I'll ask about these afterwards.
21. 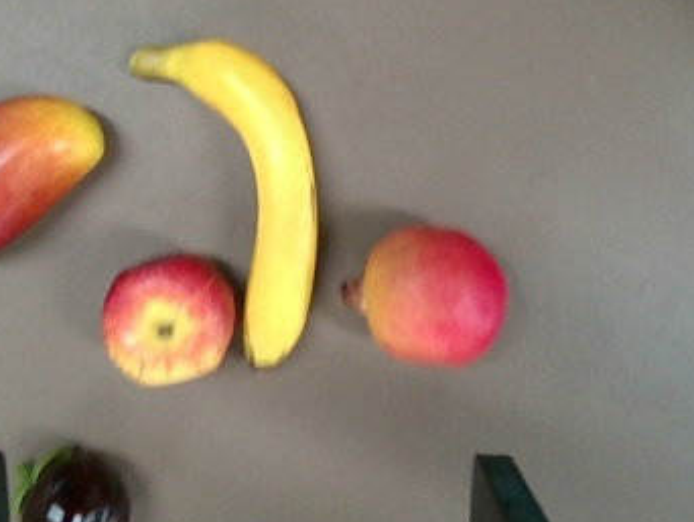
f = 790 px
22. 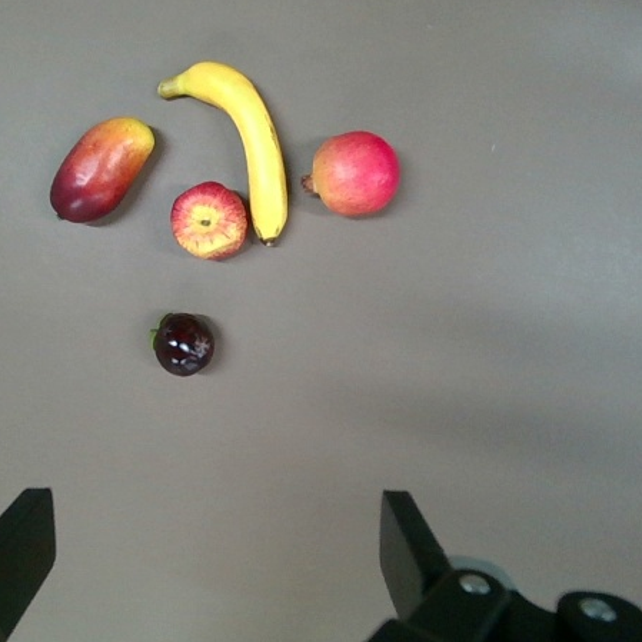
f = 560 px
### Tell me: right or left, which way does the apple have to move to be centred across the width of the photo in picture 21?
Right.

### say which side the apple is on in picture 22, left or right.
Left.

